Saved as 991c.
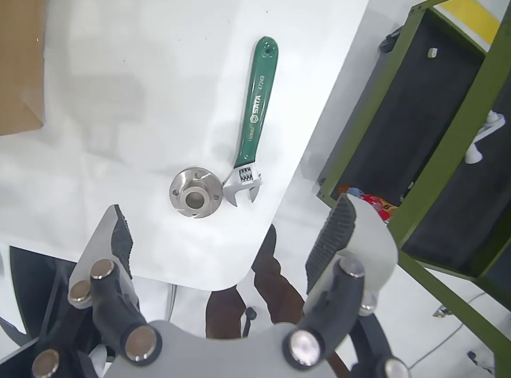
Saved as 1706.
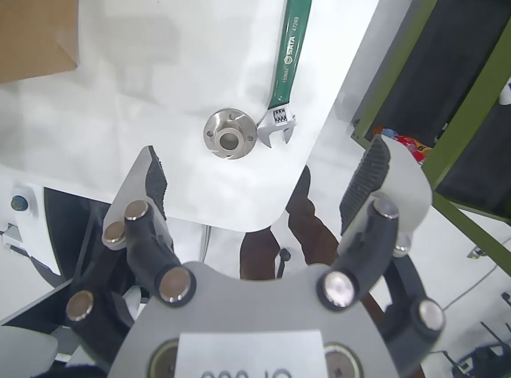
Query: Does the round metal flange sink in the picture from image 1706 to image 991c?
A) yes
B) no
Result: A) yes
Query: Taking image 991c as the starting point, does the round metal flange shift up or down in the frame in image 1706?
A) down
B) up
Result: B) up
